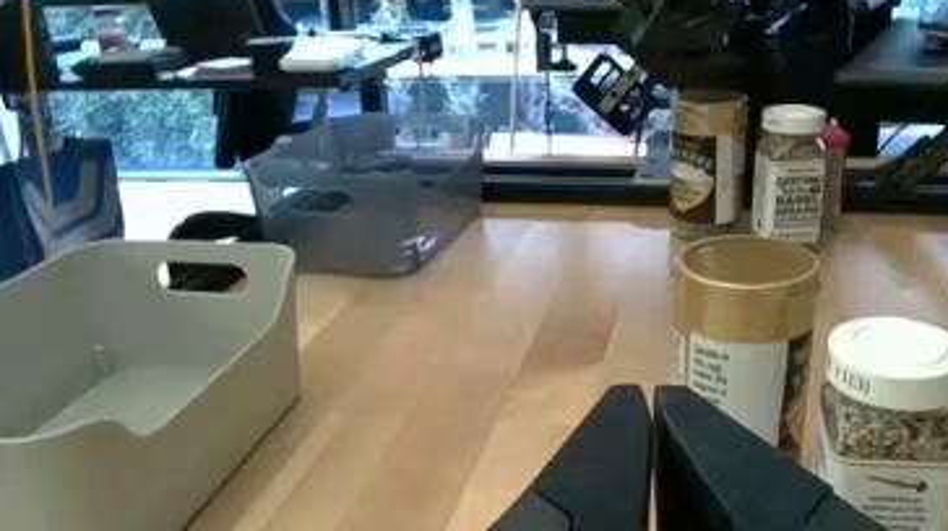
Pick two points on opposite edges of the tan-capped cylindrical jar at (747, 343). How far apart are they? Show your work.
Real size ≈ 5.5 cm
Endpoints: (675, 336), (812, 351)
Size in pixels = √((812 - 675)² + (351 - 336)²) = 138 px
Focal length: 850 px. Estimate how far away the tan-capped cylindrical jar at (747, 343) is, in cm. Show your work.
Distance = focal length · real size / size in pixels = 850 · 5.5 / 138 = 33.9 cm
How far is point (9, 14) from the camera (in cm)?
209.9
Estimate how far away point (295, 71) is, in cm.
202.1
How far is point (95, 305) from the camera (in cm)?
48.3
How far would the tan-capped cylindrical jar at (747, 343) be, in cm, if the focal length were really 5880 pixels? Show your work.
Distance = focal length · real size / size in pixels = 5880 · 5.5 / 138 = 234.3 cm
